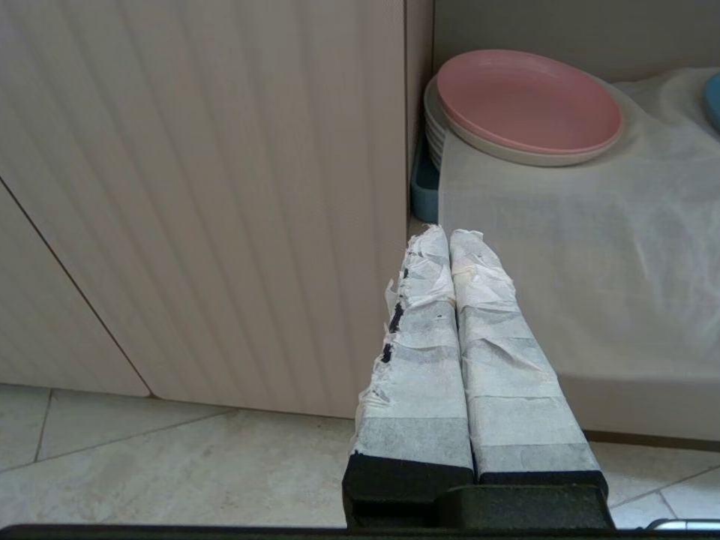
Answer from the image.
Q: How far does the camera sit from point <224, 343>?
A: The camera is 0.676 m from point <224, 343>.
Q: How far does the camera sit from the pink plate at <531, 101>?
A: Approximately 0.552 m.
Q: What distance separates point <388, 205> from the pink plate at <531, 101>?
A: About 0.233 m apart.
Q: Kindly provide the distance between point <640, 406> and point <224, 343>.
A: Estimated: 0.587 m.
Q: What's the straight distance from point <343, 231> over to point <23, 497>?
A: My estimate is 0.688 m.
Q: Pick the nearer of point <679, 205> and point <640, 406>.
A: The closer one is point <679, 205>.
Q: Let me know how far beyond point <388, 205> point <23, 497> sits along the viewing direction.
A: That's about 0.324 m.
